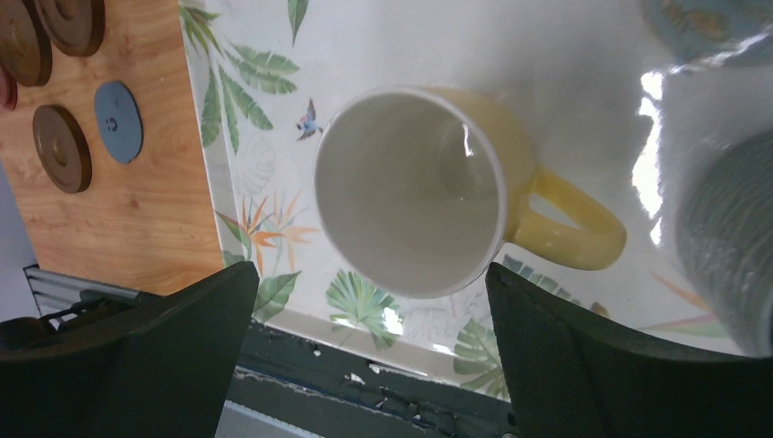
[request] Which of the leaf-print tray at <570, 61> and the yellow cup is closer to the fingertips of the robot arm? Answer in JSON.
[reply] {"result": "yellow cup"}
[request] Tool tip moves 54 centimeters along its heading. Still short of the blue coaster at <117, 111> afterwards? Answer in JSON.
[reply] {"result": false}
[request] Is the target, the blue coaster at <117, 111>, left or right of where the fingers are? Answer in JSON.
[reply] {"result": "left"}
